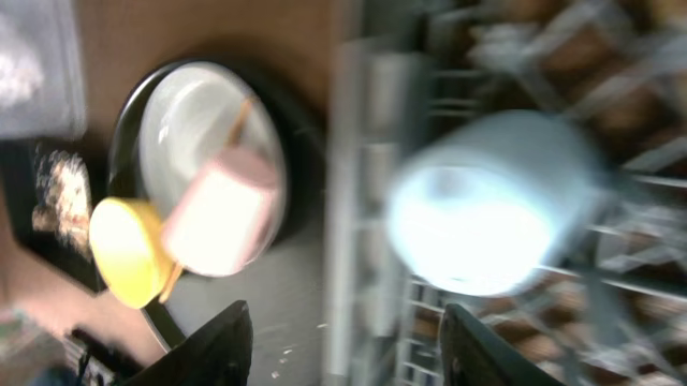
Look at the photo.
toward the dishwasher rack located at (609, 341), the camera-relative depth direction for the small yellow bowl located at (134, 263): closer
In this photo, the way the dishwasher rack located at (609, 341) must go, left or right, to reach the small yellow bowl located at (134, 263) is left.
